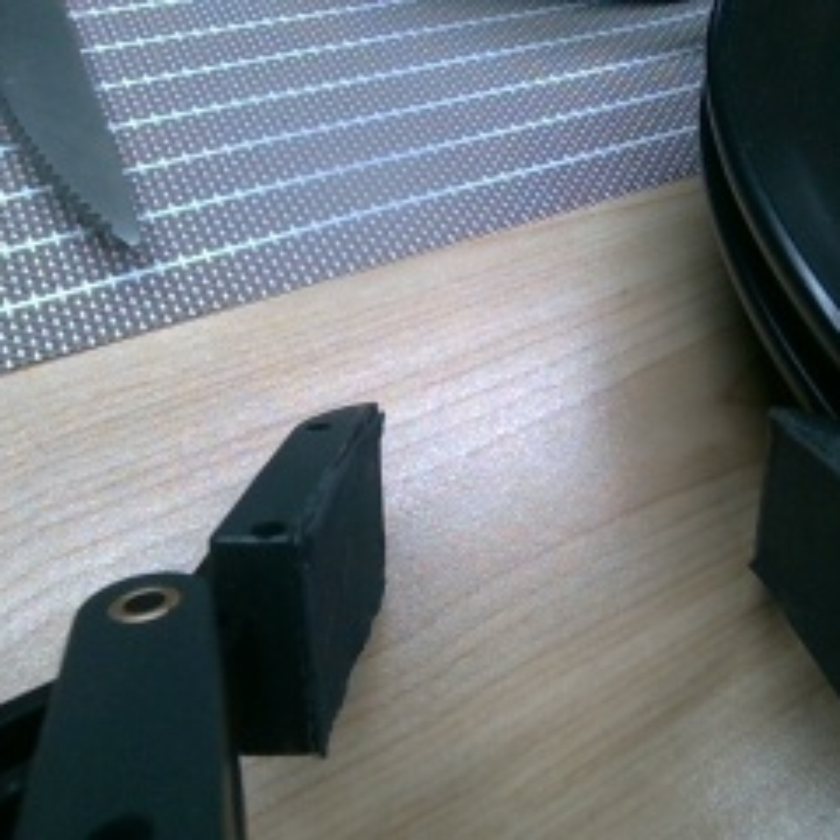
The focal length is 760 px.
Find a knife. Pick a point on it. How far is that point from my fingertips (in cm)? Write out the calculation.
Where the fingertips would meet: at (567, 473), depth ≈ 11.4 cm
Knife: at (43, 103), depth ≈ 13.8 cm
Ahead = object depth - fingertip depth = 13.8 - 11.4 = 2.4 cm
Right of the fingertips ≈ -9.4 cm
Down from the fingertips ≈ -6.6 cm
Straight-line distance = √(ahead² + right² + down²) = √(2.4² + (-9.4)² + (-6.6)²) = 11.7 cm
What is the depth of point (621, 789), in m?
0.097
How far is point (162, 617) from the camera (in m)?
0.063
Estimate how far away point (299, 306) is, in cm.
12.9
